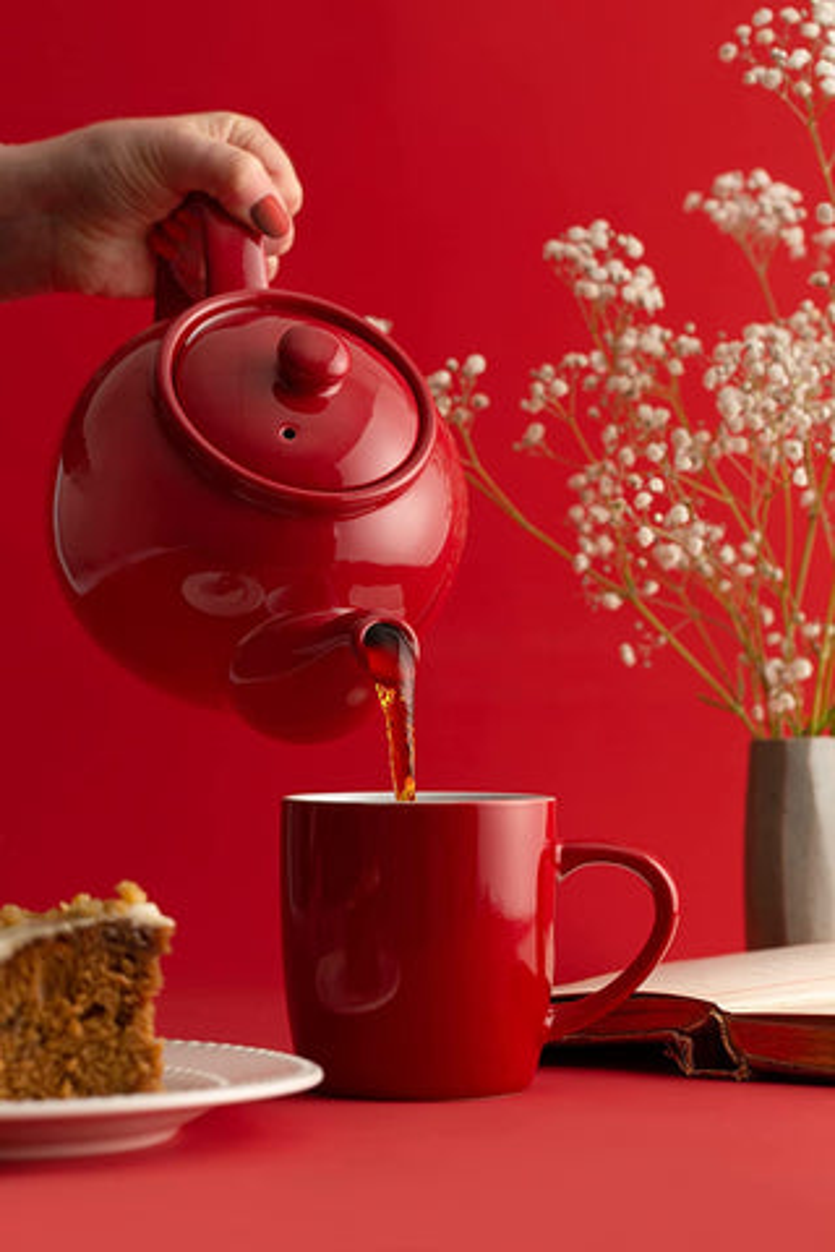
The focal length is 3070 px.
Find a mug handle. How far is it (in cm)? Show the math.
Pixel: (643, 958)
Opposite edges: (583, 1028), (635, 851)
Span in pixels = sqrt((635 - 583)^2 + (1028 - 851)^2) = 184 px
Physical span ≈ 6.2 cm
Depth = focal length * physical span / span in pixels = 3070 * 6.2 / 184 = 103.4 cm
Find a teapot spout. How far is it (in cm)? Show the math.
Pixel: (314, 671)
Opposite edges: (233, 702), (416, 637)
Span in pixels = sqrt((416 - 233)^2 + (702 - 637)^2) = 194 px
Physical span ≈ 6.4 cm
Depth = focal length * physical span / span in pixels = 3070 * 6.4 / 194 = 101.3 cm
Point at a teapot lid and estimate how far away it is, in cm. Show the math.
Pixel: (293, 400)
Opposite edges: (160, 345), (429, 452)
Span in pixels = sqrt((429 - 160)^2 + (452 - 345)^2) = 289 px
Physical span ≈ 9.6 cm
Depth = focal length * physical span / span in pixels = 3070 * 9.6 / 289 = 102.0 cm
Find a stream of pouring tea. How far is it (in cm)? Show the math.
Pixel: (395, 700)
Opposite edges: (384, 622), (408, 799)
Span in pixels = sqrt((408 - 384)^2 + (799 - 622)^2) = 179 px
Physical span ≈ 5.8 cm
Depth = focal length * physical span / span in pixels = 3070 * 5.8 / 179 = 99.5 cm
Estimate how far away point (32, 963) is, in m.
0.94
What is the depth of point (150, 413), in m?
1.03
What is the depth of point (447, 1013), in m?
0.97
